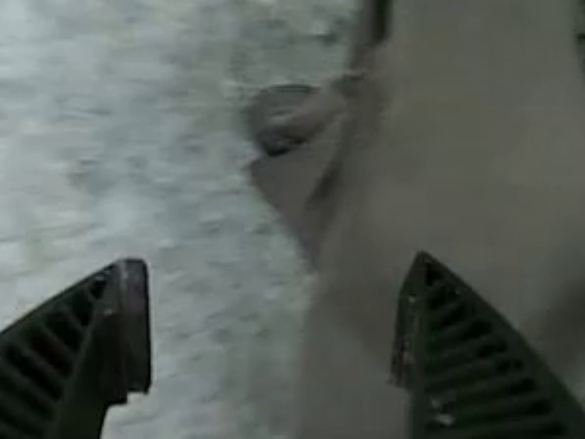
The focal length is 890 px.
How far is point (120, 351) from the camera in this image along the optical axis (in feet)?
0.40

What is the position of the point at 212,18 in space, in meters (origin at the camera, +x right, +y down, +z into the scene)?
(-0.015, -0.039, 0.170)

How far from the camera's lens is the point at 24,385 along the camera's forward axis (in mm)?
102

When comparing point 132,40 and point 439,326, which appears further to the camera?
point 132,40

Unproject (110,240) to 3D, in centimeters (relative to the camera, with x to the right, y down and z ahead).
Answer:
(-3.5, 0.4, 17.1)

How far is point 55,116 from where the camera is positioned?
0.543ft

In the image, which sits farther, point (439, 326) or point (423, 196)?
point (423, 196)

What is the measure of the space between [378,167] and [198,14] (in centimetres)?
4.5

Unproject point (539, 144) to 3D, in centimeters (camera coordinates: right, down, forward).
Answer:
(4.6, -1.4, 17.4)

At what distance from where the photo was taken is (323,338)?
0.598 feet

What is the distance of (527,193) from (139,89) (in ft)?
0.25

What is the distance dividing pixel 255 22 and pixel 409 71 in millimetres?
31

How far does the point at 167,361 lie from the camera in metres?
0.18

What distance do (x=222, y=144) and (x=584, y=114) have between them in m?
0.07

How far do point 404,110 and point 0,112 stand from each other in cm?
7.6

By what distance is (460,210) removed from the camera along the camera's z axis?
17.3 cm

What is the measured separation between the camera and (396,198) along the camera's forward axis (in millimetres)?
171

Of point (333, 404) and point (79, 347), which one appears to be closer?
point (79, 347)

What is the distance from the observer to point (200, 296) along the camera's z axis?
0.18 meters

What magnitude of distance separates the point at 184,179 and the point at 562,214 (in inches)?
2.81

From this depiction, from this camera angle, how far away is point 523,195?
0.571ft
